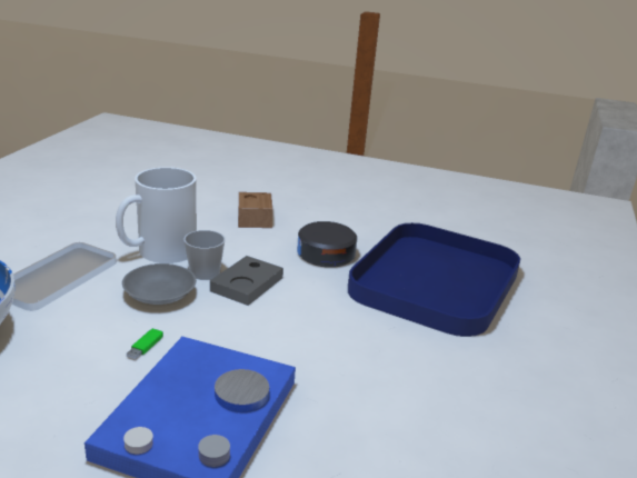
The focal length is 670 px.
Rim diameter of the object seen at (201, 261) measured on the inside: 5.0 centimeters
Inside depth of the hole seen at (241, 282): 0.4 centimeters
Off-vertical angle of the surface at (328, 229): 90°
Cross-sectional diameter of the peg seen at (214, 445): 2.7 centimeters
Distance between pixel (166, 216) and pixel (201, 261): 8.0 centimeters
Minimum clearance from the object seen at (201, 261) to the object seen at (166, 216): 1.7 centimeters
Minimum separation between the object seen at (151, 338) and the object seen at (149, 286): 4.2 centimeters
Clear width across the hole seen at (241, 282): 3.0 centimeters
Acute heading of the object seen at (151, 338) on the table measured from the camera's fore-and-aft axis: 20°
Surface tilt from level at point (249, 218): 90°
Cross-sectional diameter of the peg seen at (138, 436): 2.5 centimeters
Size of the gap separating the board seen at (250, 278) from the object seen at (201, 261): 1.1 centimeters
